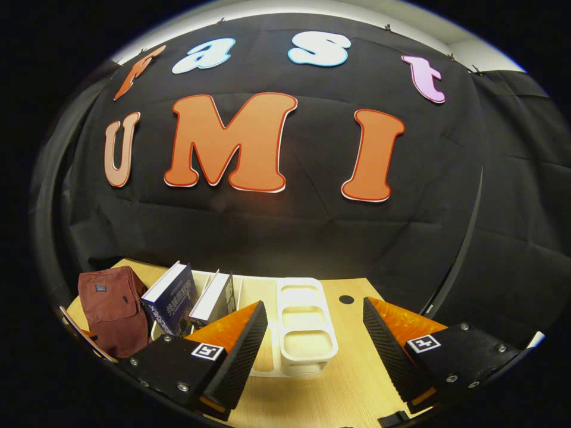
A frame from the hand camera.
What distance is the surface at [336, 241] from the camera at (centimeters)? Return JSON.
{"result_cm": 60}
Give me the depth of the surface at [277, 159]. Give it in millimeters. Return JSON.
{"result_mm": 484}
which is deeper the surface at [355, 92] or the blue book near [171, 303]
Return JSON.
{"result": "surface at [355, 92]"}
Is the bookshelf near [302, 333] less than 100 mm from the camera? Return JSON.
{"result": false}
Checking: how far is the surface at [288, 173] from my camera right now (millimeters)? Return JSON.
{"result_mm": 504}
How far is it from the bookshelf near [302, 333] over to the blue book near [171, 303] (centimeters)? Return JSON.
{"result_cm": 26}
